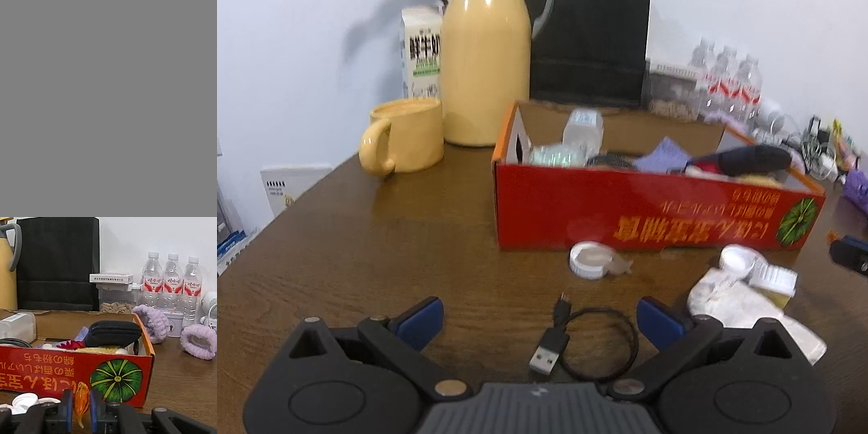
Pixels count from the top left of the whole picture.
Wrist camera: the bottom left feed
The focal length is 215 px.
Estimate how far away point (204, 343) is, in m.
0.386
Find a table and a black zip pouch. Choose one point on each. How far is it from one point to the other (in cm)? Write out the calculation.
Table: pixel (209, 394), depth ≈ 26.9 cm
Black zip pouch: pixel (115, 331), depth ≈ 28.0 cm
Offset in the image plane ≈ 17.1 cm
Depth offset = 28.0 - 26.9 = 1.1 cm
Distance = √(offset in the image plane² + depth offset²) = √(17.1² + 1.1²) = 17.1 cm
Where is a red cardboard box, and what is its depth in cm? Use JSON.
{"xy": [34, 372], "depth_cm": 24.8}
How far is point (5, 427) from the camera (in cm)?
7.8
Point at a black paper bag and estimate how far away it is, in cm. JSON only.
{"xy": [57, 262], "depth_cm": 57.0}
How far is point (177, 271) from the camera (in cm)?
55.7
